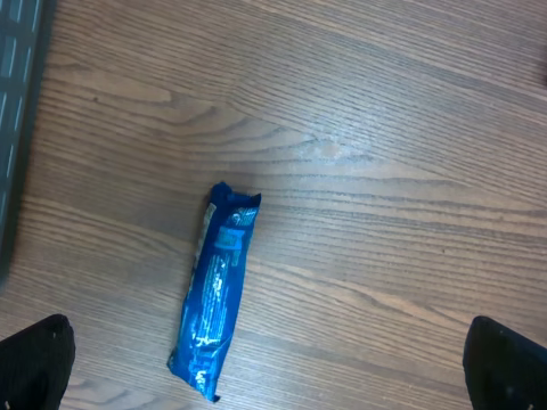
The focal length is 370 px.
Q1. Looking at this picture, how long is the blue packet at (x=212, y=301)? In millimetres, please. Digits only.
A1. 171

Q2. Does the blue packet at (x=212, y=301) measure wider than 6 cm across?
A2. No.

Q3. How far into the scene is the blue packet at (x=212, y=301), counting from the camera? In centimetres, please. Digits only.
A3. 30.8

